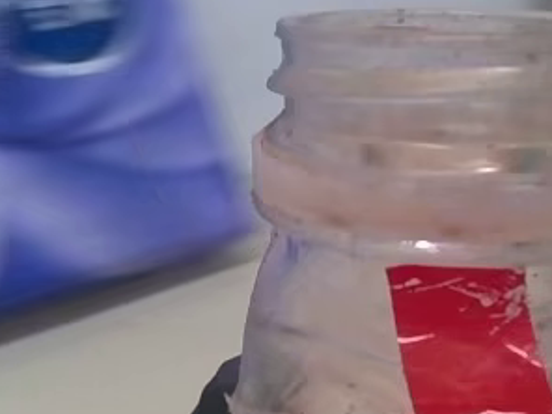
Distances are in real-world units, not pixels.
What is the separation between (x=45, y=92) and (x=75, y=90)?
0.053 ft

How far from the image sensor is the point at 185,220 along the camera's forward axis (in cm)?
46.2

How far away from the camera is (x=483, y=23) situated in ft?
0.22

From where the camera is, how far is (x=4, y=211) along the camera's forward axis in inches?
16.56

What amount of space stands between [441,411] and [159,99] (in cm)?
42.4

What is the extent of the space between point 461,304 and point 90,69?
417 millimetres

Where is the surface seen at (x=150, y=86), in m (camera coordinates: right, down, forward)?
(-0.074, -0.071, 0.465)

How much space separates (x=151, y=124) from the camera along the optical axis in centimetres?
46.1

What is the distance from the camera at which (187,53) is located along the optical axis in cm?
47.8

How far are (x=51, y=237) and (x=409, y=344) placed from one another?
0.39m

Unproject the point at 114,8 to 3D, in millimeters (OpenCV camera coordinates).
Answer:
(-93, -115, 463)

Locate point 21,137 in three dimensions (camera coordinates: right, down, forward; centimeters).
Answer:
(-13.8, -3.7, 43.0)

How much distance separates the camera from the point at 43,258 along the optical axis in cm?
42.6

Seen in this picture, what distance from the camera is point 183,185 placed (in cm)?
46.4

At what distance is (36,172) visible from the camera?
430mm

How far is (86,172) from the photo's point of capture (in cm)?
44.2
